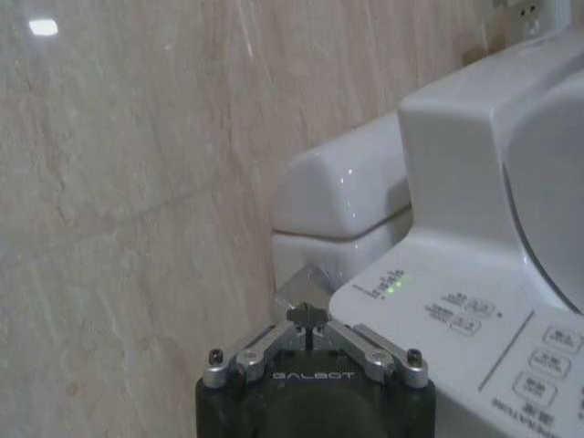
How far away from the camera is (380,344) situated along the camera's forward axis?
0.439 ft
